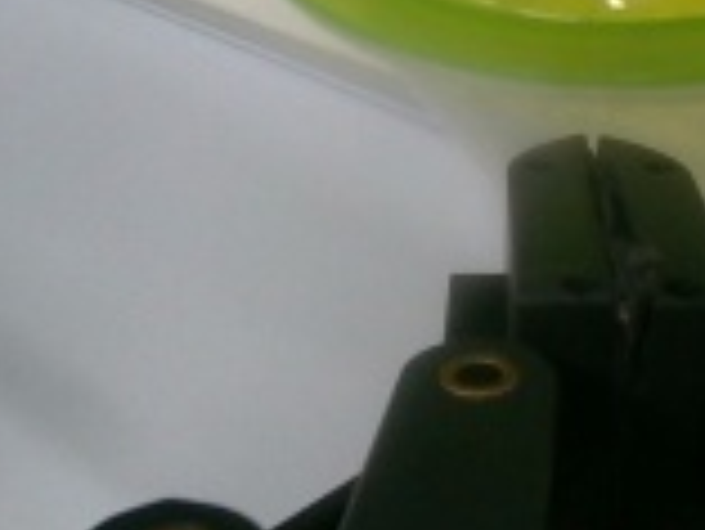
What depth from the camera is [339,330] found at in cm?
17.1

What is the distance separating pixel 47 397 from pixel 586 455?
12.7 centimetres

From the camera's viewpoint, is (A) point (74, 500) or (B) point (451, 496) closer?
(B) point (451, 496)

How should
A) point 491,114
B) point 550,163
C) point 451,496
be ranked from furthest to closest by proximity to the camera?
1. point 491,114
2. point 550,163
3. point 451,496

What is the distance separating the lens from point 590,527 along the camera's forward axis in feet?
0.271

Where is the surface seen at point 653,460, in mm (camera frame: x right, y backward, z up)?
(25, -80, -16)

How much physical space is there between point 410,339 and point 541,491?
10.3cm

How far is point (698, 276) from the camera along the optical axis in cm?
7.9

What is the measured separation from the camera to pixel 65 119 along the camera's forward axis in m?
0.220

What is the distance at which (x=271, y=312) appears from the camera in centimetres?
17.7

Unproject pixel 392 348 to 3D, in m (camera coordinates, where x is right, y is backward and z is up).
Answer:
(0.007, -0.166, -0.014)

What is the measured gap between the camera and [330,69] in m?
0.195

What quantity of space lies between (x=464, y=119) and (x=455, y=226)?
19mm

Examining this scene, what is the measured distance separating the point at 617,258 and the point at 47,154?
0.159 metres

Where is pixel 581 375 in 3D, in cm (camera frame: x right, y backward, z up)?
(1.9, -8.0, -0.9)

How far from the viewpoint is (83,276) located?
0.196 meters

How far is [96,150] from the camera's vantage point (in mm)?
212

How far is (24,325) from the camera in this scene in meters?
0.195

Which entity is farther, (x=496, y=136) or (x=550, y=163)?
(x=496, y=136)

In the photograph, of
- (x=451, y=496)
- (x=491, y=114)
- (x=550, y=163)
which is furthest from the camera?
(x=491, y=114)

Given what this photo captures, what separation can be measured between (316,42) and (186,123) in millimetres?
36

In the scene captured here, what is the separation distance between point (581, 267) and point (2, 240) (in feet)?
0.504
